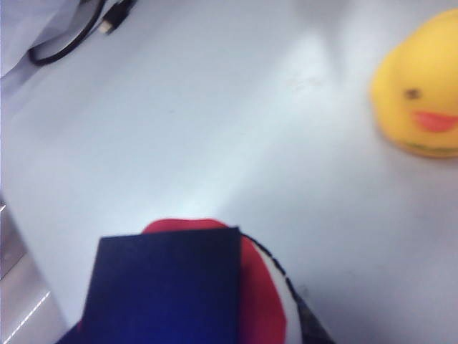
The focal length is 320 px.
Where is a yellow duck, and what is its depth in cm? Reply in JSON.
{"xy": [413, 91], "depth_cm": 9.2}
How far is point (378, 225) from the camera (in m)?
0.112
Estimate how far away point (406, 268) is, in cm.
10.3
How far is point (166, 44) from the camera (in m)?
0.211
